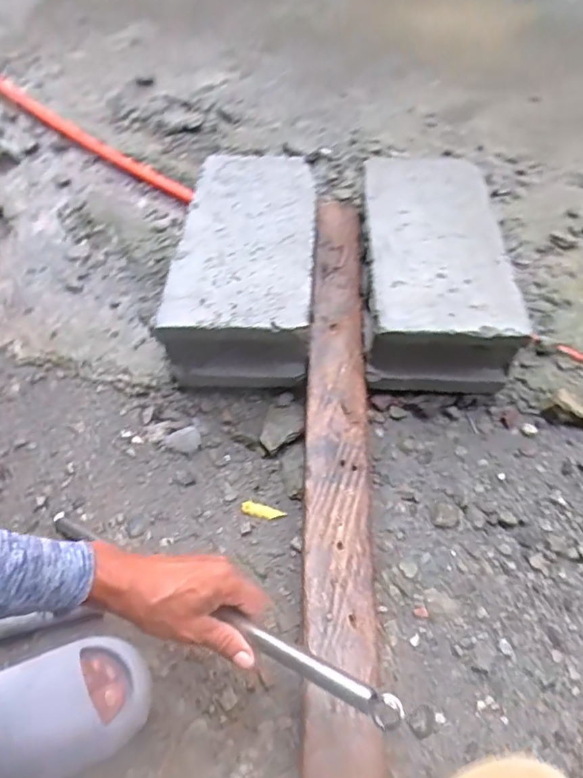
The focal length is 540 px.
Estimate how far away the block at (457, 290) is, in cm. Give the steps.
Opposite edges: (447, 158), (447, 392)
Physical span ≈ 36.1 cm
Apparent span = 392 − 158 = 234 px
Depth = focal length × physical span / apparent span = 540 × 36.1 / 234 = 83.3 cm
